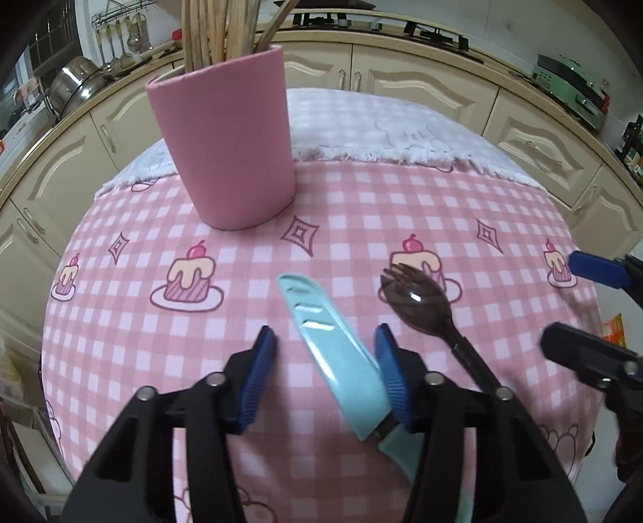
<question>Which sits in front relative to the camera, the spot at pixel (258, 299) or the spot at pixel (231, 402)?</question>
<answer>the spot at pixel (231, 402)</answer>
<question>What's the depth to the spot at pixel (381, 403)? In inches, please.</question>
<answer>4.0 inches</answer>
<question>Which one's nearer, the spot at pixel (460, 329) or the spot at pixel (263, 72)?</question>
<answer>the spot at pixel (263, 72)</answer>
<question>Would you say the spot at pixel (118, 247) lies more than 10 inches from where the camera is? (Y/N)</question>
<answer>N</answer>
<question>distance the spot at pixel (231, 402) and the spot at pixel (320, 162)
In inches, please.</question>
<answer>7.6 inches</answer>
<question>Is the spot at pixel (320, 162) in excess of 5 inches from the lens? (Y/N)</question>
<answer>Y</answer>
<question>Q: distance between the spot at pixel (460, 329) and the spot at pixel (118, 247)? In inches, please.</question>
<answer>10.3 inches</answer>
